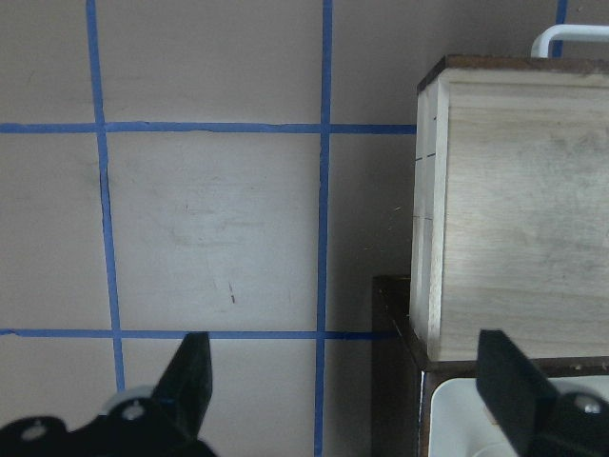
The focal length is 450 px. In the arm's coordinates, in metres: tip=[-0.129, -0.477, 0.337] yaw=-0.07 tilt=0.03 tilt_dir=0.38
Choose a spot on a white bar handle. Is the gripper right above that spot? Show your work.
White bar handle: pixel (572, 32)
Spot straight below the gripper: (321, 203)
Gap right in the picture ≈ 0.189 m
Gap up in the picture ≈ 0.144 m
Picture right, in the arm's axes = (cos(yaw), sin(yaw)) = (cos(-0.07), sin(-0.07)) = (0.998, -0.070)
Picture up, in the arm's axes = (-sin(yaw), cos(yaw)) = (0.070, 0.998)
Move = gap right × picture right + gap up × picture up = 0.189 × (0.998, -0.070) + 0.144 × (0.070, 0.998) = (0.199, 0.130) m
Goal = tip + move = (-0.129, -0.477) + (0.199, 0.130) = (0.070, -0.347) m
Length of the move = √(0.199² + 0.130²) = 0.238 m
Lined up (within 0.02 m)? 0.238 ≥ 0.02, so no
